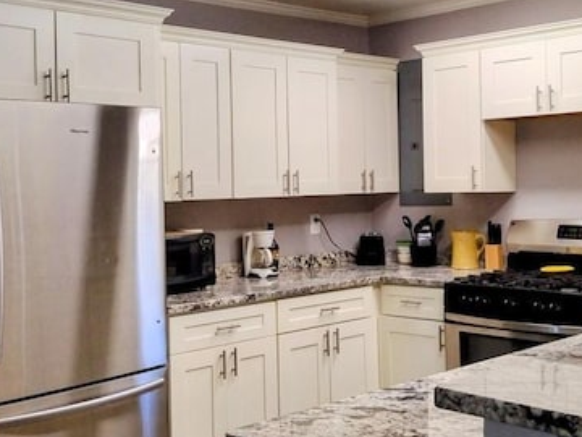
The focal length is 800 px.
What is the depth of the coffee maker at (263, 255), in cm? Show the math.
Edge pixels: (267, 226), (267, 277)
Real span ≈ 27.9 cm
Span in the image = 277 - 226 = 51 px
Distance = focal length * real span / span in the image = 800 * 27.9 / 51 = 437.6 cm
